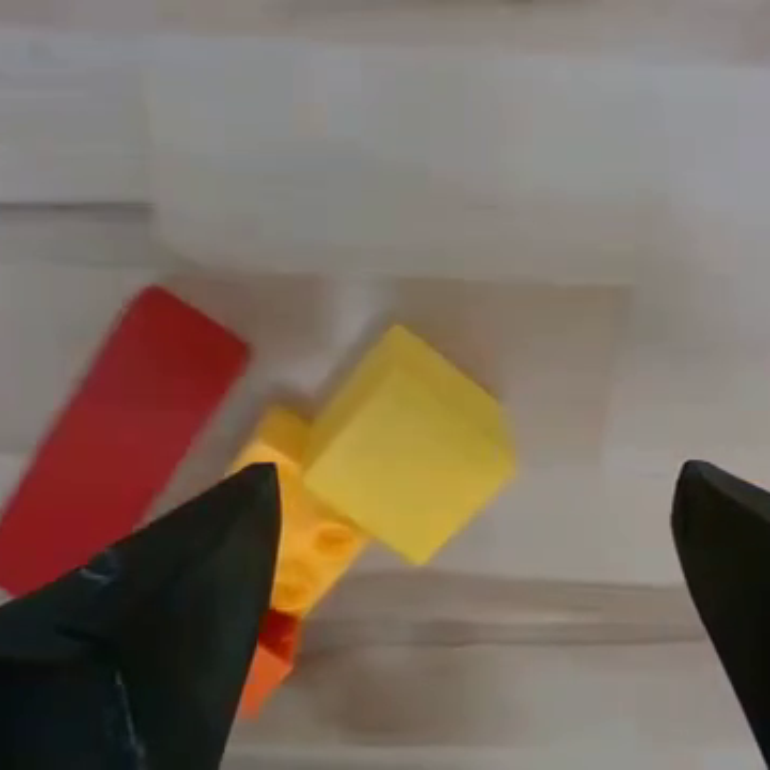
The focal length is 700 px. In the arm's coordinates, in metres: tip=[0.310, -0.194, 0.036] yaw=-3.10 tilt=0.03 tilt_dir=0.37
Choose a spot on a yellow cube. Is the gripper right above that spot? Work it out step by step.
Yellow cube: pixel (409, 450)
Spot straight below the gripper: (486, 447)
Error right in the picture ≈ -0.014 m
Error up in the picture ≈ 0.000 m
Picture right, in the arm's axes = (cos(yaw), sin(yaw)) = (cos(-3.10), sin(-3.10)) = (-0.999, -0.042)
Picture up, in the arm's axes = (-sin(yaw), cos(yaw)) = (0.042, -0.999)
Move = error right × picture right + error up × picture up = -0.014 × (-0.999, -0.042) + 0.000 × (0.042, -0.999) = (0.014, 0.001) m
New position = tip + move = (0.310, -0.194) + (0.014, 0.001) = (0.324, -0.193) m
Length of the move = √(0.014² + 0.001²) = 0.014 m
Lined up (within 0.02 m)? 0.014 < 0.02, so yes
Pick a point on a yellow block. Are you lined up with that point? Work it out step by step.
Yellow block: pixel (324, 544)
Spot straight below the gripper: (486, 447)
Error right in the picture ≈ -0.032 m
Error up in the picture ≈ -0.026 m
Picture right, in the arm's axes = (cos(yaw), sin(yaw)) = (cos(-3.10), sin(-3.10)) = (-0.999, -0.042)
Picture up, in the arm's axes = (-sin(yaw), cos(yaw)) = (0.042, -0.999)
Move = error right × picture right + error up × picture up = -0.032 × (-0.999, -0.042) + (-0.026) × (0.042, -0.999) = (0.031, 0.027) m
New position = tip + move = (0.310, -0.194) + (0.031, 0.027) = (0.341, -0.167) m
Length of the move = √(0.031² + 0.027²) = 0.041 m
Lined up (within 0.02 m)? 0.041 ≥ 0.02, so no
